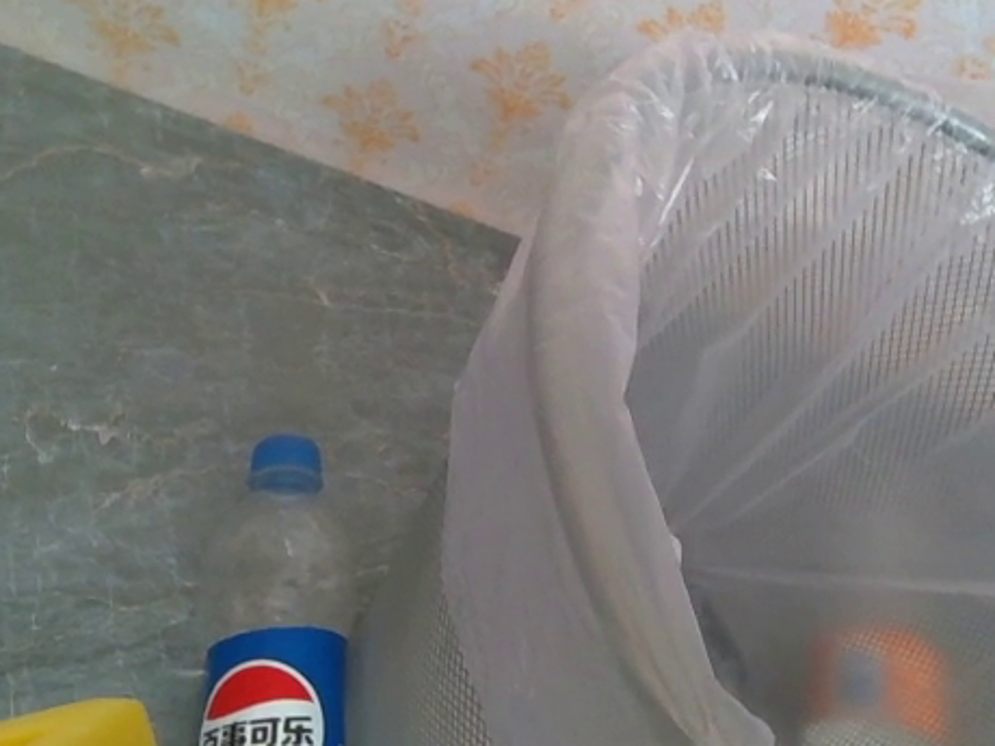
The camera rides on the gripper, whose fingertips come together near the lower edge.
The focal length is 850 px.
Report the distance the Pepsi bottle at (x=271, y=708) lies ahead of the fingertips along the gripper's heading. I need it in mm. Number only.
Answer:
155
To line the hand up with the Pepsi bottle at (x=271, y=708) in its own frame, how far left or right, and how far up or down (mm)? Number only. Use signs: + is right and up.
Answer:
-108, -147
